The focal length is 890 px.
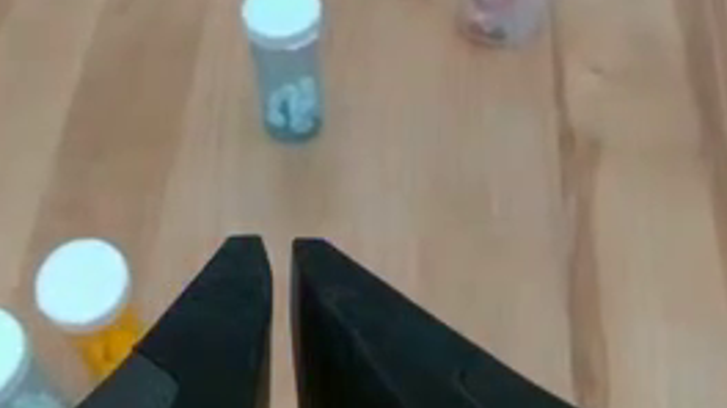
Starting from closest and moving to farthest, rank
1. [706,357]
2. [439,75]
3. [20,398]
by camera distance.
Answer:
[20,398] < [706,357] < [439,75]

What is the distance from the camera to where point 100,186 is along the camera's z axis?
32.7cm

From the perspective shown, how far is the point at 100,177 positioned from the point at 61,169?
17 mm

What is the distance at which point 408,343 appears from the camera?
0.078m

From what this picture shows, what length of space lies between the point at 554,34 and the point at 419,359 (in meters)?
0.308

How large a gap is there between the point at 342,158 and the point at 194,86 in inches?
2.74

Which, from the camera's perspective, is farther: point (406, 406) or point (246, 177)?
point (246, 177)

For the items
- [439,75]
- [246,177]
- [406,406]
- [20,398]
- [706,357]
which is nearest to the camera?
[406,406]

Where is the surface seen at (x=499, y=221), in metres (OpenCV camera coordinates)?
(0.044, 0.005, 0.320)

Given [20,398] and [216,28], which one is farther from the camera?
[216,28]

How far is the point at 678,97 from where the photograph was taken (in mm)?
347

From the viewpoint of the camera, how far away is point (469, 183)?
1.076 feet

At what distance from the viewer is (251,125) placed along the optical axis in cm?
34.2

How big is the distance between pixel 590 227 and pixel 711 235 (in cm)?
3.7

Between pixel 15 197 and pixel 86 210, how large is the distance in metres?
0.030

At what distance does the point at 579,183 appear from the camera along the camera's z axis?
1.076 ft

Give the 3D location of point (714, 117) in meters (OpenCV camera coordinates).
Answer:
(0.121, -0.032, 0.342)

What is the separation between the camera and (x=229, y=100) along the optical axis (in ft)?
1.141

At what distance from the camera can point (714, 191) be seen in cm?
32.6

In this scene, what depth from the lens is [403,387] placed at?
0.070 metres

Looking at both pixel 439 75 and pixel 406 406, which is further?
pixel 439 75

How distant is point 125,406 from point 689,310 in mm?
266

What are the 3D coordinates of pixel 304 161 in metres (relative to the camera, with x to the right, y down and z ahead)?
(-0.023, -0.016, 0.333)
